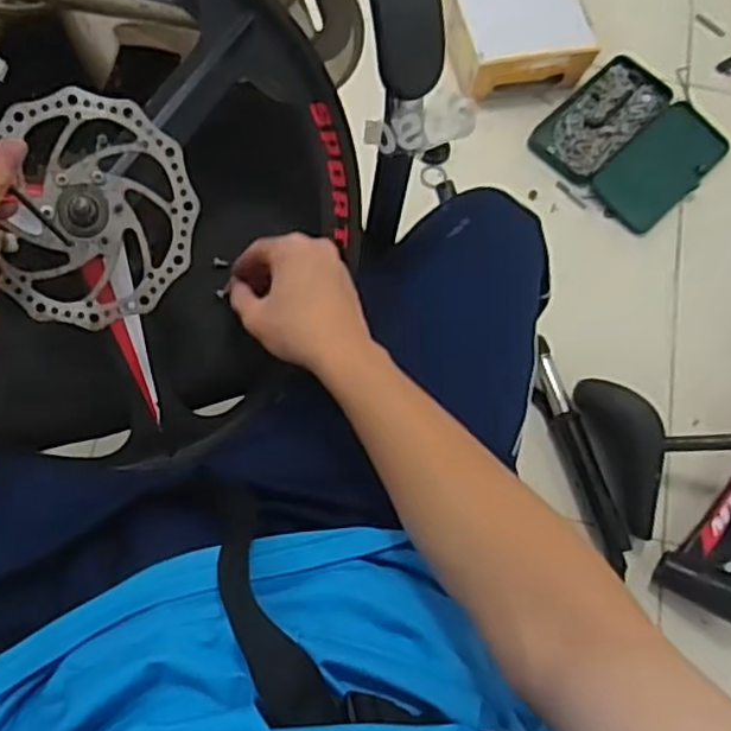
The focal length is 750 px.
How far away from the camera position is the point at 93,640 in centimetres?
38.6

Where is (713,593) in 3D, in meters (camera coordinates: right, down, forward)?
(0.435, 0.308, 1.051)

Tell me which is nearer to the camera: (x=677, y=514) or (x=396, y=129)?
(x=396, y=129)

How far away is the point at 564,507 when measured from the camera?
44.43 inches

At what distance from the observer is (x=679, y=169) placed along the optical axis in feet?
4.388

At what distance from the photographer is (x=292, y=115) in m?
0.591

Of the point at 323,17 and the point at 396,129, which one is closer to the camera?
the point at 396,129

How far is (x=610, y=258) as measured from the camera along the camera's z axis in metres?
1.297

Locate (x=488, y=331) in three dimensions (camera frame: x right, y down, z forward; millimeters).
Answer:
(88, -21, 633)

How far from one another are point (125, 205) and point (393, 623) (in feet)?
1.062

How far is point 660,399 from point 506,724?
0.865 m

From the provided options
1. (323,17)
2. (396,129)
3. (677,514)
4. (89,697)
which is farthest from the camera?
(677,514)

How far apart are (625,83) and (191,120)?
3.275ft

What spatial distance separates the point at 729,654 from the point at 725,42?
3.279 feet

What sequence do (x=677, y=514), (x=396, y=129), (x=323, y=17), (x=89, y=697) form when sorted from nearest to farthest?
(x=89, y=697) → (x=396, y=129) → (x=323, y=17) → (x=677, y=514)

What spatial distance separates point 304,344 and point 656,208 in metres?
0.950

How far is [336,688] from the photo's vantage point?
35.6 cm

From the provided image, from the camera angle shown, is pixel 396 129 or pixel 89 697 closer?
pixel 89 697

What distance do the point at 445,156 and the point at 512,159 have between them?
0.351ft

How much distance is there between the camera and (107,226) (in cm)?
49.9

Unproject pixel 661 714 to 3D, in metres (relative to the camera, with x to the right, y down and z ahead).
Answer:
(0.112, 0.141, 0.309)

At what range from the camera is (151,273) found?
51.1 centimetres

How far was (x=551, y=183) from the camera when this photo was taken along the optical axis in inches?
51.38
